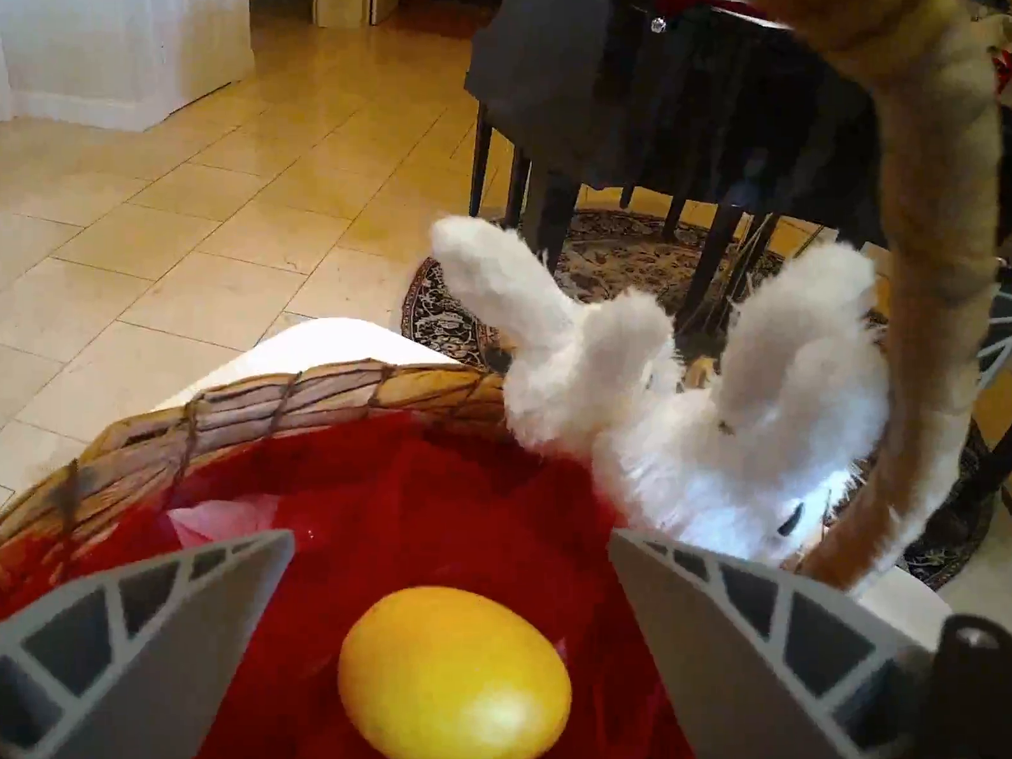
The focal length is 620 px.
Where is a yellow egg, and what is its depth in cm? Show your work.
Position in the image: (453, 686)
Edge pixels: (339, 654), (568, 714)
Size in pixels = sqrt((568 - 339)**2 + (714 - 654)**2) = 237 px
Real size ~ 5.2 cm
Depth = focal length * real size / size in pixels = 620 * 5.2 / 237 = 13.6 cm
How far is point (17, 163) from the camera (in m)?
2.286
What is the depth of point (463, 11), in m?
4.781
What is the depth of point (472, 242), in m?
0.164
